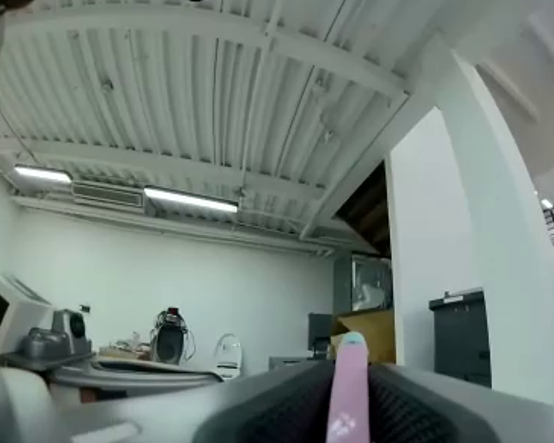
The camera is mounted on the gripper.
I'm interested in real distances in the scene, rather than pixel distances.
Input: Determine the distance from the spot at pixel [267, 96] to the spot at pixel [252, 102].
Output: Roughly 0.20 m.
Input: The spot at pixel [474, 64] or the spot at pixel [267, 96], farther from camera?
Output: The spot at pixel [267, 96].
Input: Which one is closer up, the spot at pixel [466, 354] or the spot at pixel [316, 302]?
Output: The spot at pixel [466, 354].
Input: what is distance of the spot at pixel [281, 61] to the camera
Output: Roughly 1.63 m.
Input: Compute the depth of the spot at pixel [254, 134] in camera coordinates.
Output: Roughly 2.37 m.
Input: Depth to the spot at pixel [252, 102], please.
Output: Roughly 1.82 m.
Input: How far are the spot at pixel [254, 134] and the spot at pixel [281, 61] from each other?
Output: Roughly 0.84 m.
